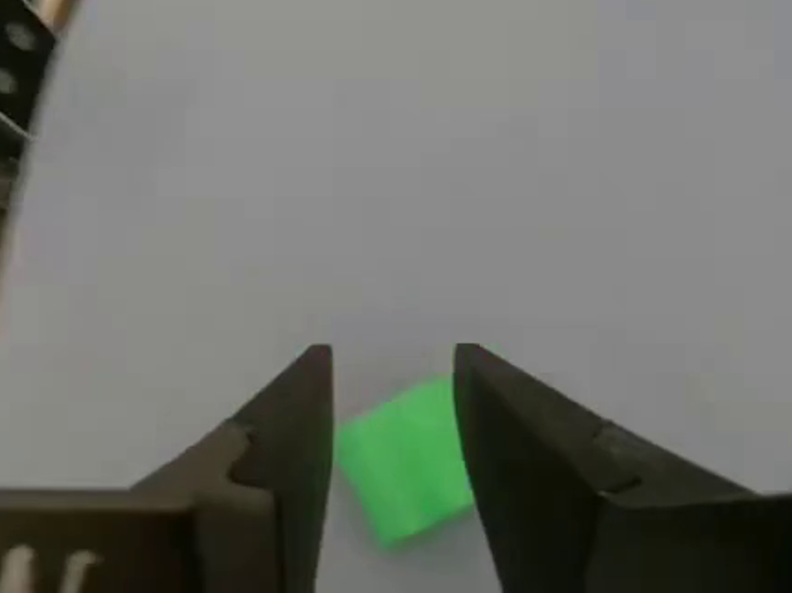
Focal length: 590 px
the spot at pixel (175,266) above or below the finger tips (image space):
Above.
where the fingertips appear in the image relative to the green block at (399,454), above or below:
Above.
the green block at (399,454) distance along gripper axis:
0.03m.
